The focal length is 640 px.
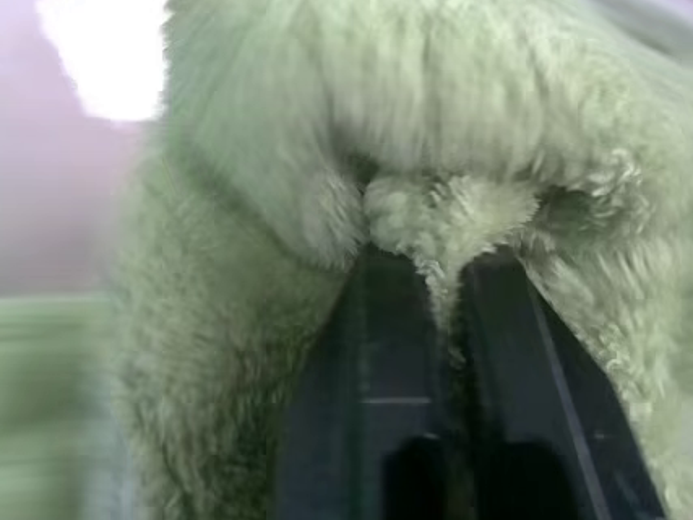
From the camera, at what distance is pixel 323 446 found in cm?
6.2

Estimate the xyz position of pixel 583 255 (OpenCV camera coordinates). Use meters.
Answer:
(0.032, -0.001, 0.086)

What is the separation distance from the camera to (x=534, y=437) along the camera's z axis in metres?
0.062

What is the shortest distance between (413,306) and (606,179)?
32 millimetres

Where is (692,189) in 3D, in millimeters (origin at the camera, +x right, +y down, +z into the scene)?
(50, -10, 91)

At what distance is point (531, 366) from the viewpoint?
69 millimetres

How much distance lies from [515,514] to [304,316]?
37 millimetres

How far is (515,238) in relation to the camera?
0.085m

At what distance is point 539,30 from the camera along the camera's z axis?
0.081m

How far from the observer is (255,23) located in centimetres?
8.3

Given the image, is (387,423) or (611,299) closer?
(387,423)

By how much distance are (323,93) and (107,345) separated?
0.042m

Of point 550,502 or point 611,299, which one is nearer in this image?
point 550,502

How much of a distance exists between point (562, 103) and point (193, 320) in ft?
0.180

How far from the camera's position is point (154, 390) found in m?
0.077

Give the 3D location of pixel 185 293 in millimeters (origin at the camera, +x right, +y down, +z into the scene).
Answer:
(-21, 4, 85)

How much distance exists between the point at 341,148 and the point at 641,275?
4.4 cm

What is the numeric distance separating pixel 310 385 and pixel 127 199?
0.154ft

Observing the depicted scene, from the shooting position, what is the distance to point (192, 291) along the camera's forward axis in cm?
8.6

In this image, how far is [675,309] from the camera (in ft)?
0.303

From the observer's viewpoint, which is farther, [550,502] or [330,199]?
[330,199]
